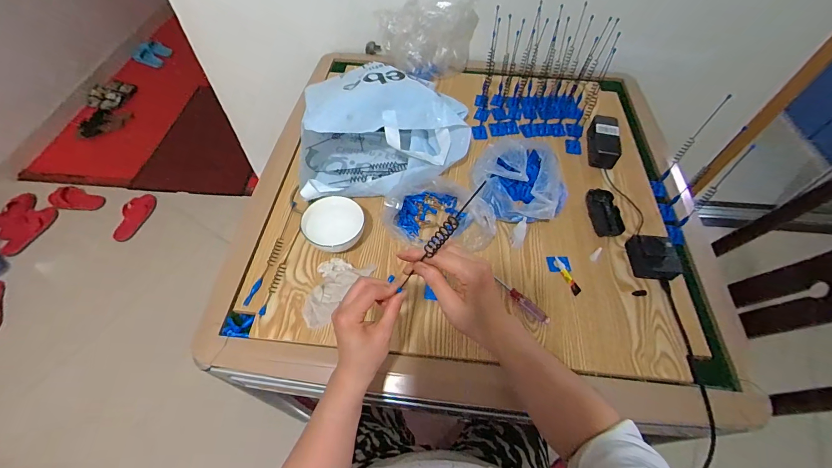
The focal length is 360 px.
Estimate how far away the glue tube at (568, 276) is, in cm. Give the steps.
Edges: (555, 257), (578, 294)
True size ≈ 7.9 cm
Apparent size = sqrt((578 - 555)^2 + (294 - 257)^2) = 44 px
Distance = focal length * true size / apparent size = 360 * 7.9 / 44 = 64.6 cm
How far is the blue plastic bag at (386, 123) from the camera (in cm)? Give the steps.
Edges: (301, 131), (470, 131)
True size ≈ 35.9 cm
Apparent size = 470 - 301 = 169 px
Distance = focal length * true size / apparent size = 360 * 35.9 / 169 = 76.5 cm
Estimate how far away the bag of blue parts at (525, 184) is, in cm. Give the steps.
Edges: (471, 179), (563, 180)
True size ≈ 18.4 cm
Apparent size = sqrt((563 - 471)^2 + (180 - 179)^2) = 92 px
Distance = focal length * true size / apparent size = 360 * 18.4 / 92 = 72.0 cm
